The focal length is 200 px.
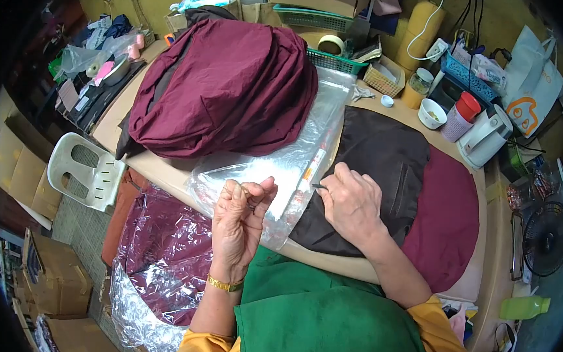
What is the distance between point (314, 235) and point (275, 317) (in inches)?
6.63

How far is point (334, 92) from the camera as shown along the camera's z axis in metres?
0.530

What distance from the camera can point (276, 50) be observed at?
0.409m

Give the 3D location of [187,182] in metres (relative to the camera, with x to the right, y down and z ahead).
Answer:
(-0.215, 0.014, 0.425)

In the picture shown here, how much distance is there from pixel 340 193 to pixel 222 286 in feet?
0.690

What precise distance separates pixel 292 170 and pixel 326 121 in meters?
0.163

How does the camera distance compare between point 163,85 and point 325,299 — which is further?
point 163,85

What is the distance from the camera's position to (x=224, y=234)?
0.227 m

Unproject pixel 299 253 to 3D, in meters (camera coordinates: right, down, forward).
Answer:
(0.035, 0.153, 0.374)

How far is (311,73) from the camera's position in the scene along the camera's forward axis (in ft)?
1.714

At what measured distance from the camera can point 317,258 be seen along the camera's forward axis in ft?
1.181

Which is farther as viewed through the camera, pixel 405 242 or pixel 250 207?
pixel 405 242

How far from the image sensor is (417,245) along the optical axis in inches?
13.19

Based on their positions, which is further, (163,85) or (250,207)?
(163,85)

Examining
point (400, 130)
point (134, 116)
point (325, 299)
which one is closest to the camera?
point (325, 299)

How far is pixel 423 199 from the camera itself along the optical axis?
1.276 ft

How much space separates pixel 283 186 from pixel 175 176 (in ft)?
0.877

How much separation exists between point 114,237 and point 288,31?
844 mm

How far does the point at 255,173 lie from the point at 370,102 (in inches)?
15.88

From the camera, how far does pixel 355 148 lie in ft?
1.387

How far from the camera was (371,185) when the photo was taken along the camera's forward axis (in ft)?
0.871

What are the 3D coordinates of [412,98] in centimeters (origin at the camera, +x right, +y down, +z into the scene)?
(42.0, -25.8, 51.4)

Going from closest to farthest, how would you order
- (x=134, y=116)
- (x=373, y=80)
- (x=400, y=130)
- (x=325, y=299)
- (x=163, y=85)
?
(x=325, y=299)
(x=134, y=116)
(x=163, y=85)
(x=400, y=130)
(x=373, y=80)
